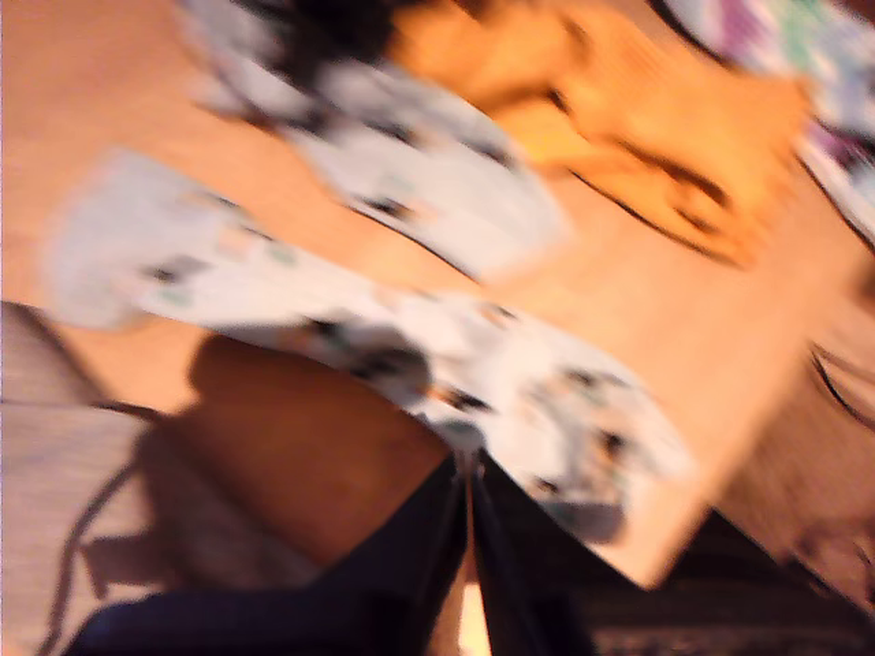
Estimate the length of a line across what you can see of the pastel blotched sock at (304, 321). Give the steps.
Real span ≈ 28.8 cm
Opposite edges: (66, 221), (666, 475)
Span in pixels = √((666 − 66)² + (475 − 221)²) = 652 px
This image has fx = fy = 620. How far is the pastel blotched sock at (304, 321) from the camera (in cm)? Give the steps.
Depth = focal length × real span ÷ span in pixels = 620 × 28.8 ÷ 652 = 27.4 cm
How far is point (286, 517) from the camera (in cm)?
23.8
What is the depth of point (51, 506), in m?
0.228
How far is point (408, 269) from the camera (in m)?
0.287
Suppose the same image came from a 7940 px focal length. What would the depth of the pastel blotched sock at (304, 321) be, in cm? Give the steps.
Depth = focal length × real span ÷ span in pixels = 7940 × 28.8 ÷ 652 = 350.7 cm
